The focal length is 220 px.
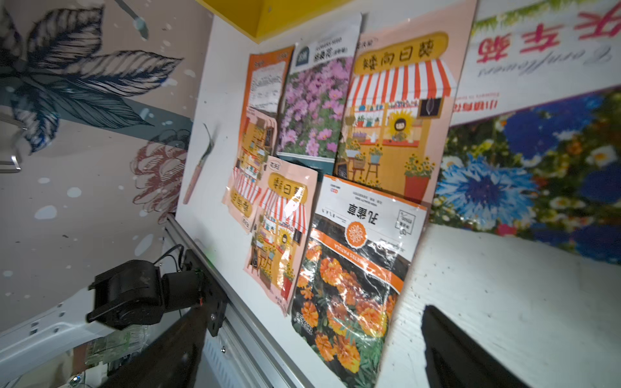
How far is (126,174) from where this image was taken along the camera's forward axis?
1.867 feet

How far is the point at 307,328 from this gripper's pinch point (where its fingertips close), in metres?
0.179

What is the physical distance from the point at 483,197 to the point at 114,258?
808mm

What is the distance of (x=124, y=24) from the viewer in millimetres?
508

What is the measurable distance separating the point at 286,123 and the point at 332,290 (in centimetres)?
20.8

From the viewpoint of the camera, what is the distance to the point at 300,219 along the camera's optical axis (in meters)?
0.269

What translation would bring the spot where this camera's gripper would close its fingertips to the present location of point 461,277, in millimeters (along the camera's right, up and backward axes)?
(108, -7, -62)

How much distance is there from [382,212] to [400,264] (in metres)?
0.044

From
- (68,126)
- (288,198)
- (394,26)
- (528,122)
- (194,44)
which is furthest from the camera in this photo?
(194,44)

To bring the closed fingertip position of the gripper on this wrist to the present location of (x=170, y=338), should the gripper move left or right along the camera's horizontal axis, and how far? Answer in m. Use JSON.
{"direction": "left", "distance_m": 0.050}

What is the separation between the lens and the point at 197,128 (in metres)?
0.560

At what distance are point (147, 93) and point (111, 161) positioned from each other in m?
0.183

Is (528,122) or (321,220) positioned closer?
(528,122)

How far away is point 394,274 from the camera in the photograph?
18.7 centimetres

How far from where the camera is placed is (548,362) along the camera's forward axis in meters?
0.125

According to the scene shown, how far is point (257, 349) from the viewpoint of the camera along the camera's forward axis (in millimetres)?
306

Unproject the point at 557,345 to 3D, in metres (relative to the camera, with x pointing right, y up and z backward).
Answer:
(0.140, -0.082, -0.124)

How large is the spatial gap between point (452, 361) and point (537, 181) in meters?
0.127

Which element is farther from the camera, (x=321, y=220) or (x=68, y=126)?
(x=68, y=126)

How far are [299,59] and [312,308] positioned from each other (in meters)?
0.297

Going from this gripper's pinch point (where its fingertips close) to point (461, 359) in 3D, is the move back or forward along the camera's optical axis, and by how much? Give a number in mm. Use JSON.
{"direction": "back", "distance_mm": 29}

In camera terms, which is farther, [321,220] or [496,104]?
[321,220]

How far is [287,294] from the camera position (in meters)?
0.275

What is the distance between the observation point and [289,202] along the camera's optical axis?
282 millimetres

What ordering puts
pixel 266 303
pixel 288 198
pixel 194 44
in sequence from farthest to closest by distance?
pixel 194 44 > pixel 266 303 > pixel 288 198

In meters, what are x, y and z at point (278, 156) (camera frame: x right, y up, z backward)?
(-0.047, 0.047, -0.316)

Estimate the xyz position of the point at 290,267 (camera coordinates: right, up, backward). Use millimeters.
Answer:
(-26, -90, -276)
